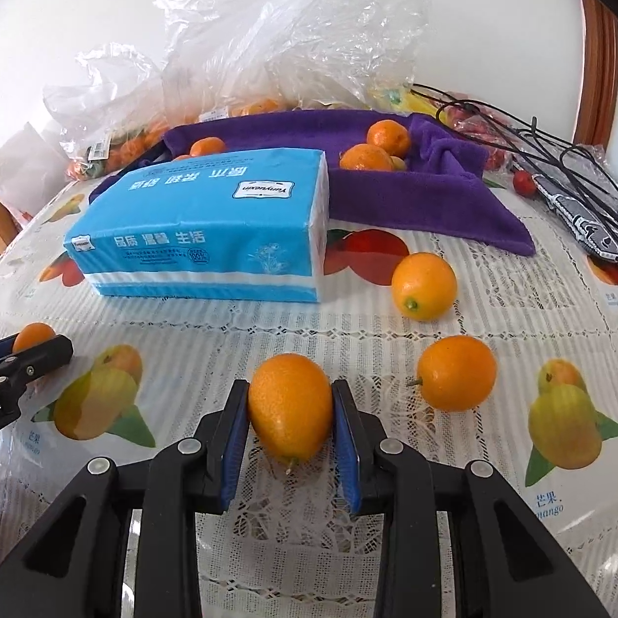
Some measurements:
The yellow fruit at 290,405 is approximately 1.1 inches in width.
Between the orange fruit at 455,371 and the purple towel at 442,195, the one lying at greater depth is the purple towel.
